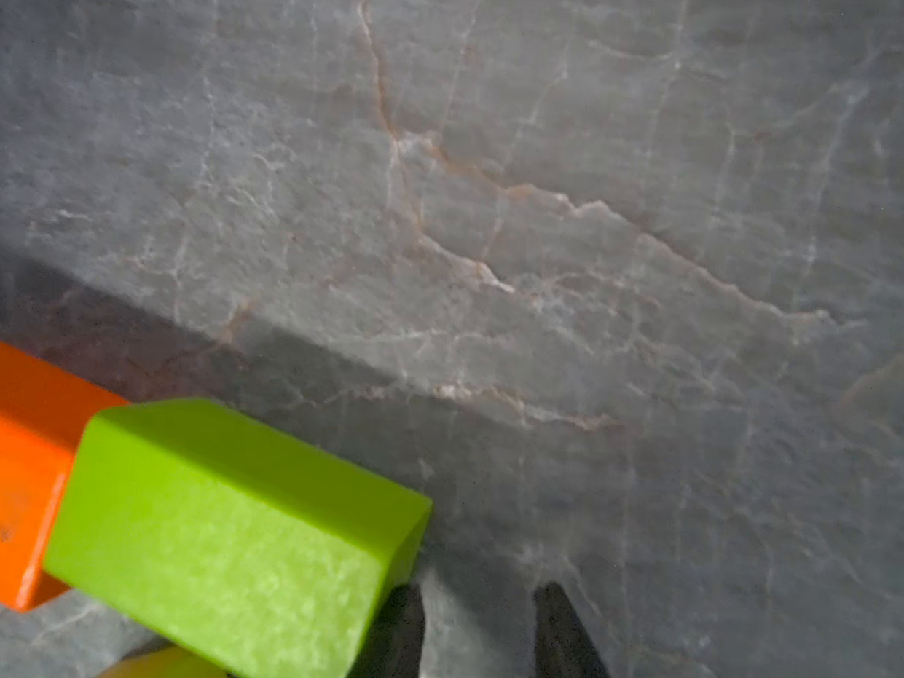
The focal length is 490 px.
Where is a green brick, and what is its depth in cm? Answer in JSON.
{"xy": [246, 542], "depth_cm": 7.8}
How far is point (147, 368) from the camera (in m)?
0.12
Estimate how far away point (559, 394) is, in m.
0.11
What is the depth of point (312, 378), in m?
0.12
